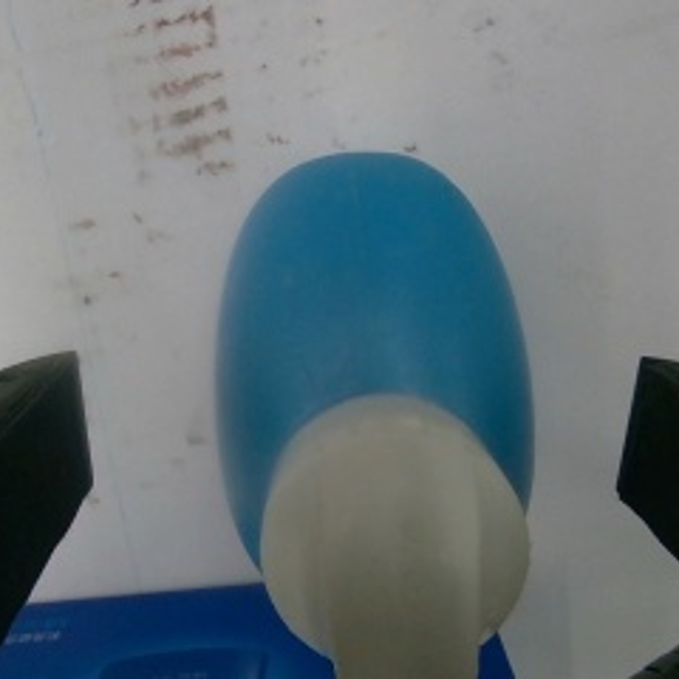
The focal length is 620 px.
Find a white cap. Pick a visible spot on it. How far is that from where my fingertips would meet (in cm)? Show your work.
Where the fingertips would meet: at (344, 381), depth ≈ 11.4 cm
White cap: at (400, 533), depth ≈ 6.8 cm
Forward = object depth - fingertip depth = 6.8 - 11.4 = -4.6 cm
Right of the fingertips ≈ 0.2 cm
Down from the fingertips ≈ 1.4 cm
Total distance = √(forward² + right² + down²) = √((-4.6)² + 0.2² + 1.4²) = 4.8 cm
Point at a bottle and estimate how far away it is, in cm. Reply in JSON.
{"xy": [374, 352], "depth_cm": 8.7}
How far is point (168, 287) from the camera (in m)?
0.26
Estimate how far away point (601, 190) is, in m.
0.24
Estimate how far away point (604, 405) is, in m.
0.27
